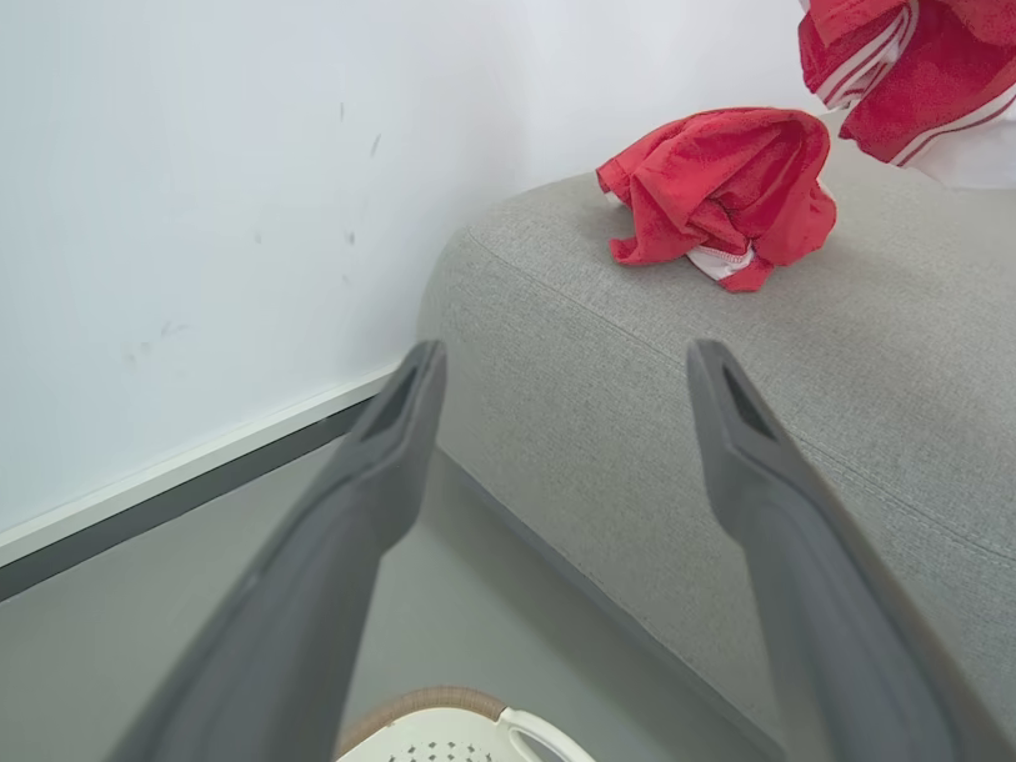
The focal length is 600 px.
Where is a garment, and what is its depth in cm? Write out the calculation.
Pixel: (714, 179)
Opposite edges: (708, 111), (725, 287)
Apparent span = sqrt((725 - 708)^2 + (287 - 111)^2) = 177 px
Real span ≈ 12.5 cm
Depth = focal length * real span / apparent span = 600 * 12.5 / 177 = 42.4 cm
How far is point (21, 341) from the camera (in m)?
0.43
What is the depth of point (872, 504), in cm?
35.2
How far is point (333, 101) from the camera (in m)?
0.53
